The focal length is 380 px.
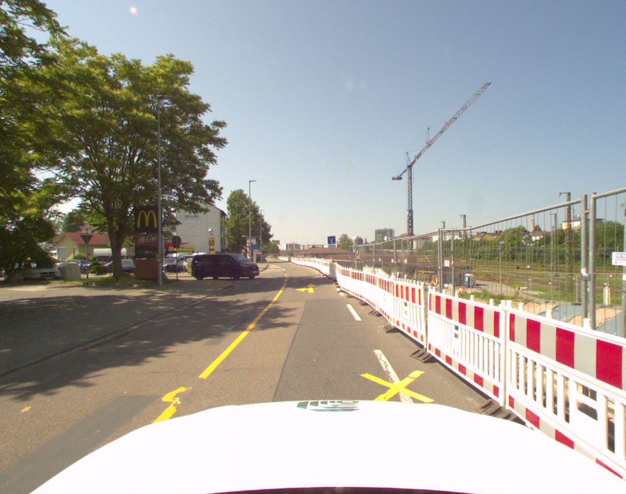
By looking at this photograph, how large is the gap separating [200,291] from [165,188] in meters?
8.73

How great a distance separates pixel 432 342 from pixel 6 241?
28.0 meters

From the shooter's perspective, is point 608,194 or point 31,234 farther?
point 31,234

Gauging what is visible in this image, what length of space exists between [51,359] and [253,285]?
16.0 m

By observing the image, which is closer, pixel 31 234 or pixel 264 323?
pixel 264 323

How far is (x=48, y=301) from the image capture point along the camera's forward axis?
14.2 m

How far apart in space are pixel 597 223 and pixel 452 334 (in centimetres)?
226

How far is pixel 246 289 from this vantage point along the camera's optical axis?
20.0 metres

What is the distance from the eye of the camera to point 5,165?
33.8 feet

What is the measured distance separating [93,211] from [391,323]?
73.4ft

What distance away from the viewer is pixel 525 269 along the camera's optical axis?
3727 millimetres

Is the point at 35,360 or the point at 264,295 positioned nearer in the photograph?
the point at 35,360

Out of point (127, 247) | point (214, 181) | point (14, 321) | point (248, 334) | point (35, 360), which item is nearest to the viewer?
point (35, 360)

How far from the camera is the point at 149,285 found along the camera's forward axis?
20.2m

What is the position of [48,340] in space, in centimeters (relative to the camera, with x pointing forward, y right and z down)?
(775, -532, 186)

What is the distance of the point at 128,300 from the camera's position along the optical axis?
14.6 m

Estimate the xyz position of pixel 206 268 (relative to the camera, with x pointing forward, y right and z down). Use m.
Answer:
(28.54, -7.92, 1.59)

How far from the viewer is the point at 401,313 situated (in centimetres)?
713

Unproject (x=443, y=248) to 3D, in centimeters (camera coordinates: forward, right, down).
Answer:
(607, 210, 2)

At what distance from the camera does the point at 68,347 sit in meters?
7.18

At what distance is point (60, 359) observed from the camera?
21.6 ft

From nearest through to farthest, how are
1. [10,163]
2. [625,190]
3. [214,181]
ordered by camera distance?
[625,190] → [10,163] → [214,181]

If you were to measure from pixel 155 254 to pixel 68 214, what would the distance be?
536cm
